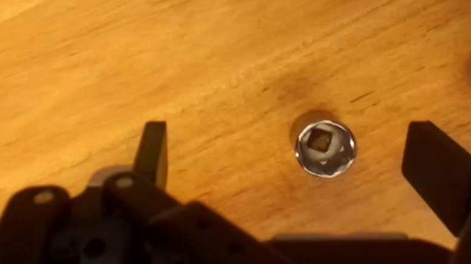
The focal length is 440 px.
Query: Is the small shiny metal socket too wide for a 0.012m grip? (yes/no)
Result: Yes
Query: Horizontally speaking, does the small shiny metal socket need to move left or right to be in the middle of the image?
Result: left
